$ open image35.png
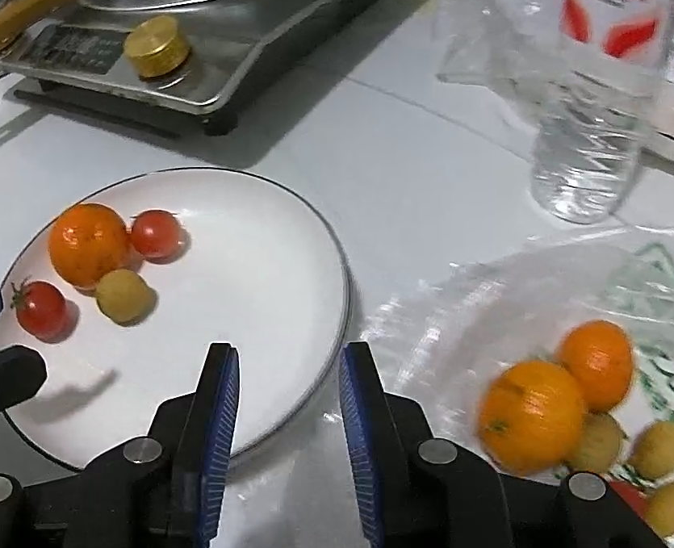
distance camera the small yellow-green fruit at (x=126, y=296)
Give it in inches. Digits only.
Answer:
8.7
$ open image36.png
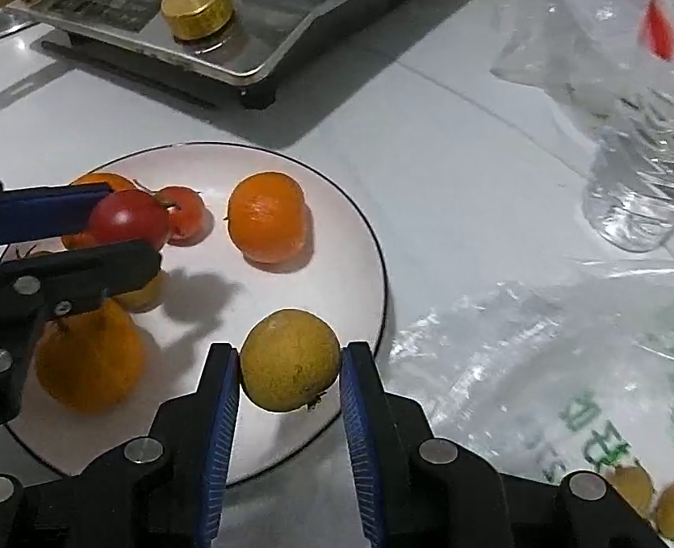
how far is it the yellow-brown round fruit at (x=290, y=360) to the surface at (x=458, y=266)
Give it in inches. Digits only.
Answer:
6.0
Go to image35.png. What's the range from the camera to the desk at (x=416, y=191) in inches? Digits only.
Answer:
12.0
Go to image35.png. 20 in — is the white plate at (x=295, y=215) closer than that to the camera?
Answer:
yep
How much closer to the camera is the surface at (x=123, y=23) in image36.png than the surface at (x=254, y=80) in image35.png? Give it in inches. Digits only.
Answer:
2.3
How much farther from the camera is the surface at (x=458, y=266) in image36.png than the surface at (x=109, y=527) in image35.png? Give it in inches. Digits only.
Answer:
7.3
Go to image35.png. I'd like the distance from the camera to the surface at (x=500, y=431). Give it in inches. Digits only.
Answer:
6.8
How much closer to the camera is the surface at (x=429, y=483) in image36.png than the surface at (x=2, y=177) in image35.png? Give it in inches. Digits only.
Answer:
9.9
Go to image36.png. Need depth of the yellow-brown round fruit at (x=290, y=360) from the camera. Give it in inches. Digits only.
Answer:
4.5
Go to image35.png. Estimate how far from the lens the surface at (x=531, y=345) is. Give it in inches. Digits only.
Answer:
8.7
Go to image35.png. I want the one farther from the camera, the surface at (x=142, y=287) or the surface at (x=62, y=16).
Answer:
surface at (x=62, y=16)
